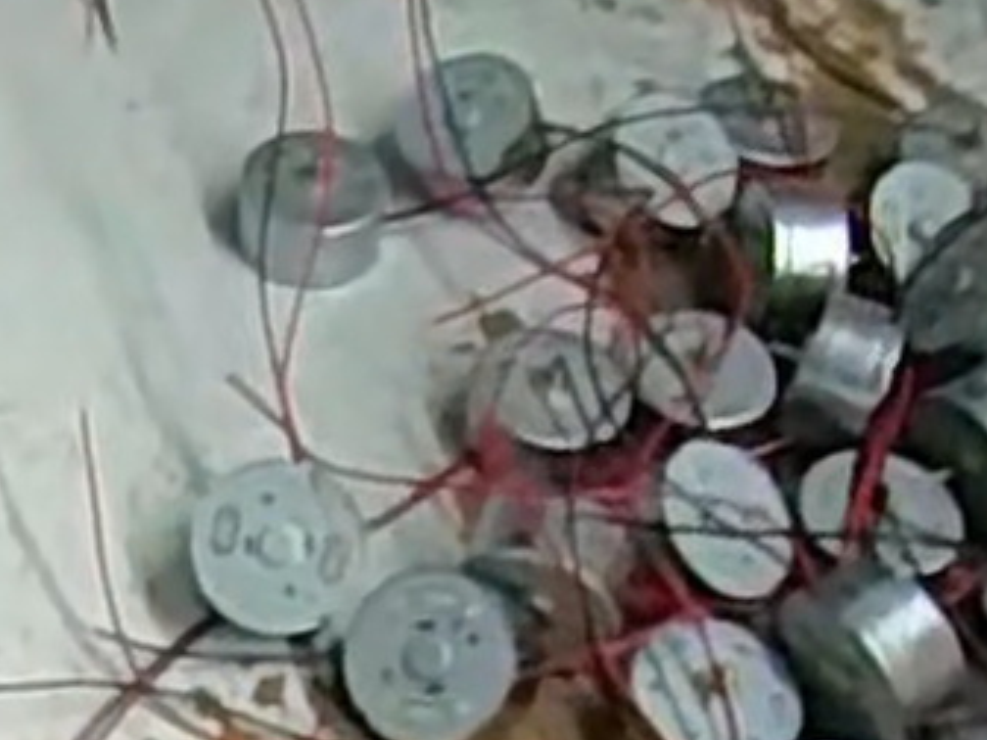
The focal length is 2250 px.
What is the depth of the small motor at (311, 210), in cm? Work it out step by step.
Edge pixels: (311, 130), (311, 290)
Physical size ≈ 2.6 cm
Size in the image = 290 − 130 = 160 px
Distance from the camera = focal length × physical size / size in the image = 2250 × 2.6 / 160 = 36.6 cm
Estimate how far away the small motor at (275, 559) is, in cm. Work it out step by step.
Edge pixels: (275, 458), (275, 638)
Physical size ≈ 2.5 cm
Size in the image = 638 − 458 = 180 px
Distance from the camera = focal length × physical size / size in the image = 2250 × 2.5 / 180 = 31.2 cm
